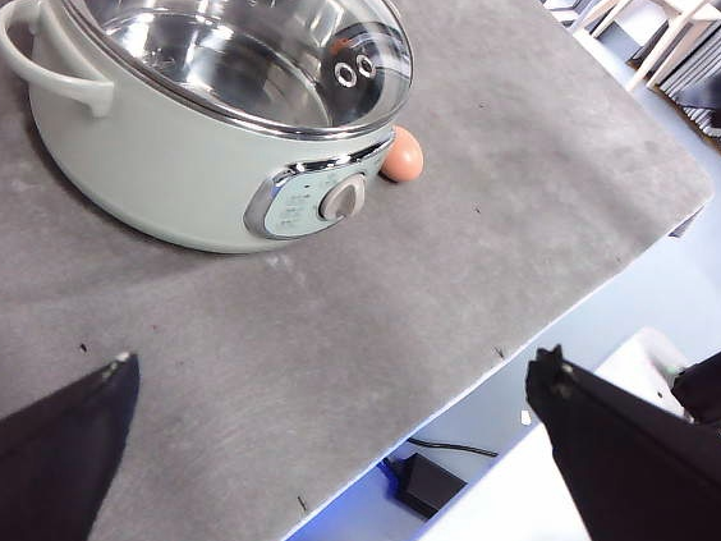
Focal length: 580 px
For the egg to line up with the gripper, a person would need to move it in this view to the left.
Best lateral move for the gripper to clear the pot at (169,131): right.
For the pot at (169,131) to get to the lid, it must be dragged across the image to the right.
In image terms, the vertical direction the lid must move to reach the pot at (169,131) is down.
